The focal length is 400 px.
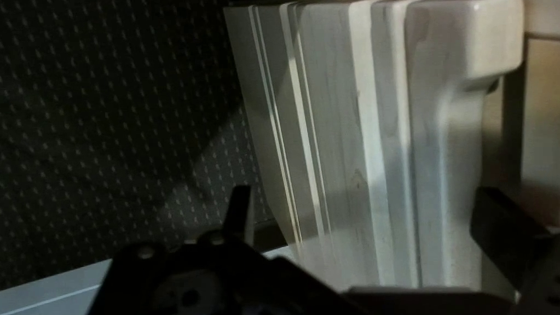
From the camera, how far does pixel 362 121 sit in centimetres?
21.8

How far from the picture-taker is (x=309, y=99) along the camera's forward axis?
0.313 m

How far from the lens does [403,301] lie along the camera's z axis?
3.66 inches

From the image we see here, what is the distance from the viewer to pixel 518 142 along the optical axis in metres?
0.148

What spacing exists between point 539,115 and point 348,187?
15.5 cm

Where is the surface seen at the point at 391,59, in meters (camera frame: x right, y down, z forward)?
(0.047, -0.041, 0.168)

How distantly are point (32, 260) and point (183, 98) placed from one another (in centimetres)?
47.2

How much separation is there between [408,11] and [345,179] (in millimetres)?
145

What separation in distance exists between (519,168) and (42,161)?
854 millimetres

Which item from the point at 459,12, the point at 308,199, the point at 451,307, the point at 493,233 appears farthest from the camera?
the point at 308,199

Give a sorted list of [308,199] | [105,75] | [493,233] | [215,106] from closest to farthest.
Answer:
[493,233], [308,199], [105,75], [215,106]

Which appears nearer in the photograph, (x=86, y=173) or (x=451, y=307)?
(x=451, y=307)

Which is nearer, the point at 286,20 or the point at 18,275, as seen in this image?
the point at 286,20

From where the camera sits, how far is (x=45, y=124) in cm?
78.0

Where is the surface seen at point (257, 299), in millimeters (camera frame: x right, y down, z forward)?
(-5, 32, 91)

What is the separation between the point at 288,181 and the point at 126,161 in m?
0.464

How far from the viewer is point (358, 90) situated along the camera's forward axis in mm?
212

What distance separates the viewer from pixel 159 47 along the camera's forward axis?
778 mm

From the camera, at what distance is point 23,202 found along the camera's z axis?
0.820 metres

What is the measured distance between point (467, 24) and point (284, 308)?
3.90 inches

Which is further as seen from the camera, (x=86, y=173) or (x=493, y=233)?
(x=86, y=173)

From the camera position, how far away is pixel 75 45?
0.745 m

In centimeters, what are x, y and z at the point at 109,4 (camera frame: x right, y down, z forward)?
(-30.9, -27.8, 73.4)
